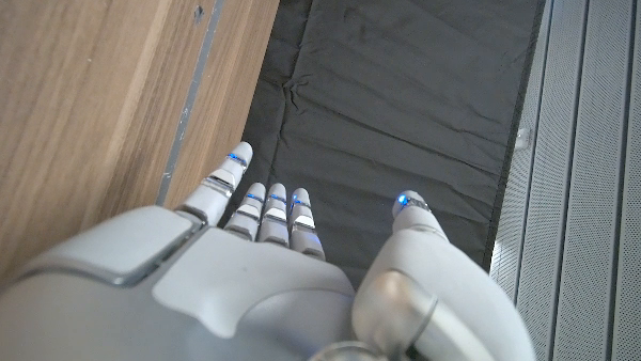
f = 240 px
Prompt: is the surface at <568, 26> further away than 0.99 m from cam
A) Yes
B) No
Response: A

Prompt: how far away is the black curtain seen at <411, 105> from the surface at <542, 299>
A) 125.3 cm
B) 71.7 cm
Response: A

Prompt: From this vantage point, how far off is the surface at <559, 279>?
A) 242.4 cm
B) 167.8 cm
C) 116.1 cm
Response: C

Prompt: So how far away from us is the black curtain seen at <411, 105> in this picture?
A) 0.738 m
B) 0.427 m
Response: A

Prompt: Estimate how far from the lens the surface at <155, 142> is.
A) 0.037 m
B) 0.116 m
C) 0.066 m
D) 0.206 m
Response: D

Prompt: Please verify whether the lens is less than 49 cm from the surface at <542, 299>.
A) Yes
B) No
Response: B

